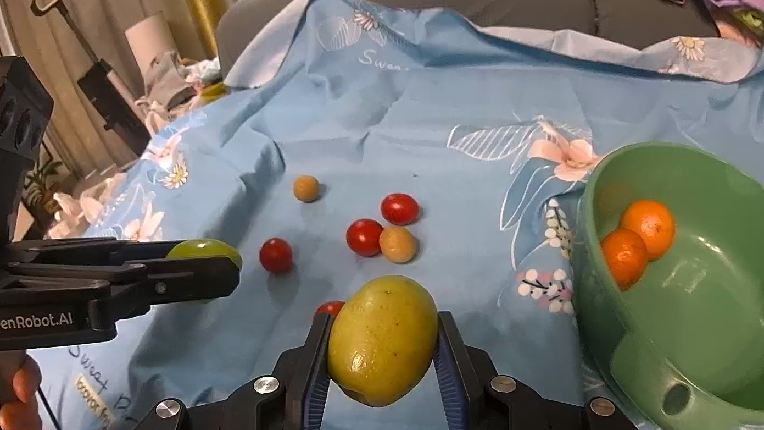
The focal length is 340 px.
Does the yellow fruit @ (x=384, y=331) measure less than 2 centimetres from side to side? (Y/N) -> N
